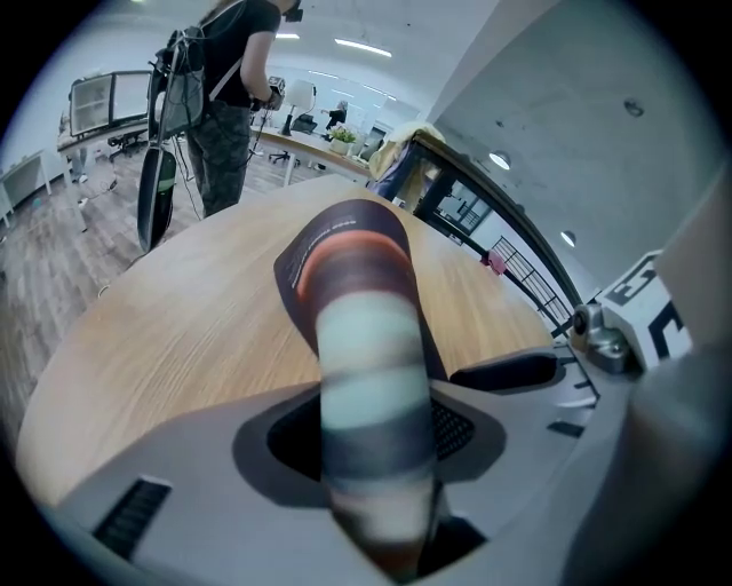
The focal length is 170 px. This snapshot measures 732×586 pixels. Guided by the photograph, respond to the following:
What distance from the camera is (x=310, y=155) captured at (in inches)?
29.83

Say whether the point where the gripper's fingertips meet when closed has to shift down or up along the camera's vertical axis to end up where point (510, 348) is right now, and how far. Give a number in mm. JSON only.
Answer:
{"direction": "down", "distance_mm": 52}

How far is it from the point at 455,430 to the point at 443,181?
2.290ft

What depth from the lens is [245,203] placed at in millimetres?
189

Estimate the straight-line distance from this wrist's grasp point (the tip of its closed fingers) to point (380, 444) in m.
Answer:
0.051

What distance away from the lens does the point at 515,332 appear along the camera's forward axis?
320mm

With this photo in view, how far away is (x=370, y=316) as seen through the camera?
0.090 metres

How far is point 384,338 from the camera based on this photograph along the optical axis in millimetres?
85

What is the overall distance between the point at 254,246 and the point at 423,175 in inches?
26.64

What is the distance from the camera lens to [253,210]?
187mm

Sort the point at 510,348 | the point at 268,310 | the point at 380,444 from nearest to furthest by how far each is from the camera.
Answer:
the point at 380,444 < the point at 268,310 < the point at 510,348

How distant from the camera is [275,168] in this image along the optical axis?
2392mm

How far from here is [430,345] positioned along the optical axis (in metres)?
0.171

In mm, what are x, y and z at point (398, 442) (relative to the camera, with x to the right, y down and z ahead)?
(15, 67, 62)

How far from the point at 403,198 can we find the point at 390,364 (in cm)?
78.5

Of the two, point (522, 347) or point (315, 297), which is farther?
point (522, 347)

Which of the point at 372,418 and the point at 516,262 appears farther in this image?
the point at 516,262

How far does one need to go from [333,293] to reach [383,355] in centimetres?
4.5

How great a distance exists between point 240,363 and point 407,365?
3.88 inches

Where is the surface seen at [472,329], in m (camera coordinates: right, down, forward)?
(0.163, 0.056, 0.234)

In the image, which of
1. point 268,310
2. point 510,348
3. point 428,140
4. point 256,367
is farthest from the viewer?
point 428,140

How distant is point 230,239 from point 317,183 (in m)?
0.281

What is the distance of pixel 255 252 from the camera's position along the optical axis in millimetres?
147

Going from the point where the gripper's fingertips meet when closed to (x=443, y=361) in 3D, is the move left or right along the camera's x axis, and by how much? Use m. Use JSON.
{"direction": "right", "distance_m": 0.073}

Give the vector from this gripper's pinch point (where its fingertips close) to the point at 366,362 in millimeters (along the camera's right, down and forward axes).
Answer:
(-7, -19, -30)

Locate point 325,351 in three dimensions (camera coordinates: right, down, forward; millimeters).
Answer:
(-23, 33, 92)
